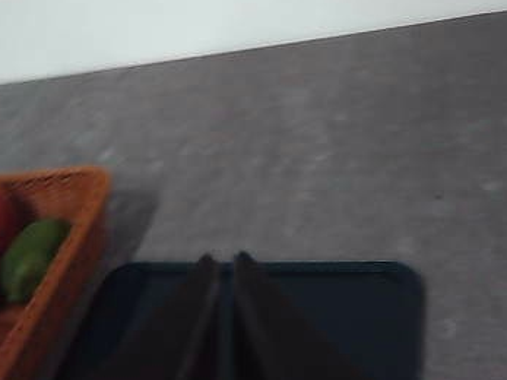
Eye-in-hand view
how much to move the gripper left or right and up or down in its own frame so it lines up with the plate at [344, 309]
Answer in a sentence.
It's 0.086 metres to the right and 0.225 metres down in the gripper's frame.
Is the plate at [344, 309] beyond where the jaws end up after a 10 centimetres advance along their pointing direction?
yes
